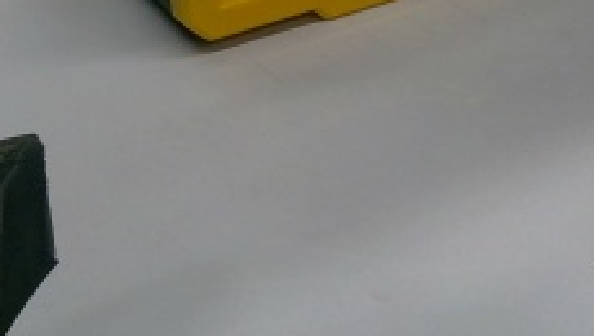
Query: Which lies at the greater depth: point x=339, y=223 or point x=107, y=94?
Result: point x=107, y=94
Query: How far does point x=486, y=68 sit from point x=411, y=68 in millimetres? Roughly is fine. Spell it out.
Result: thirty-four millimetres
Query: Report the depth value at point x=411, y=68. Give it in millimetres. Roughly is fine. Spell it out.
Result: two hundred fifty-nine millimetres
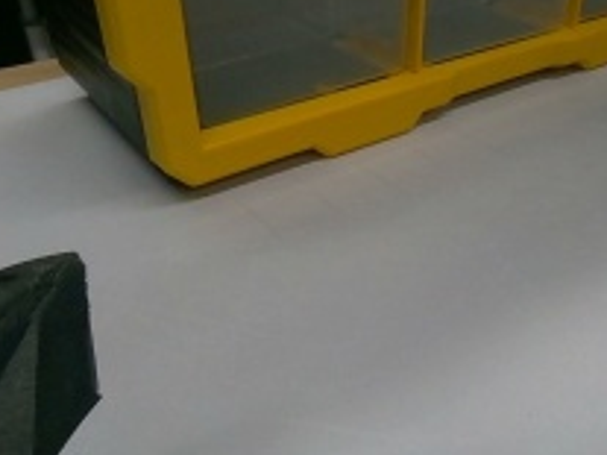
Query: Which lies at the greater depth: point x=277, y=368 or point x=341, y=165?
Result: point x=341, y=165
Query: How far does point x=277, y=368 sit from point x=341, y=165 in millimetres? Roughly is fine. Spell it out.
Result: one hundred twenty-seven millimetres
Query: Report the depth value at point x=338, y=227. Give it in millimetres. Roughly is fine. Spell it out.
Result: two hundred fifty-two millimetres
